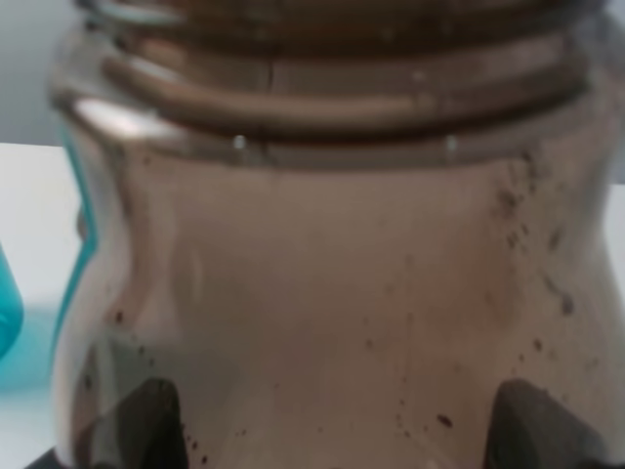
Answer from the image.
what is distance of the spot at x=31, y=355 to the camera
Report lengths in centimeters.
approximately 27.8 cm

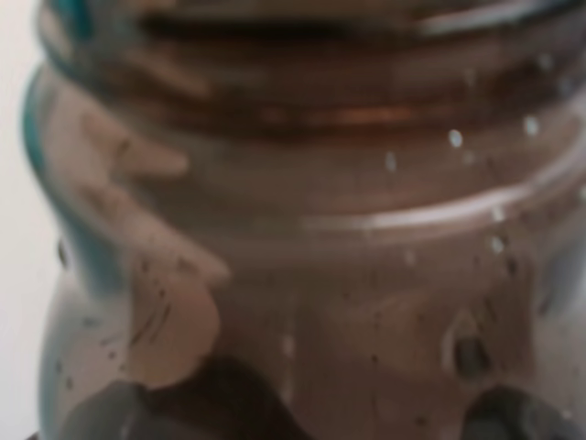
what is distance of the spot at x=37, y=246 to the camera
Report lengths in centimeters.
approximately 22.6 cm

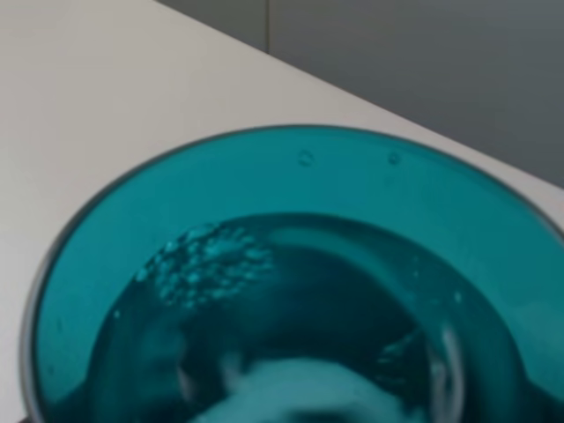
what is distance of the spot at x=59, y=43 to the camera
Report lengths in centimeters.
approximately 31.5 cm

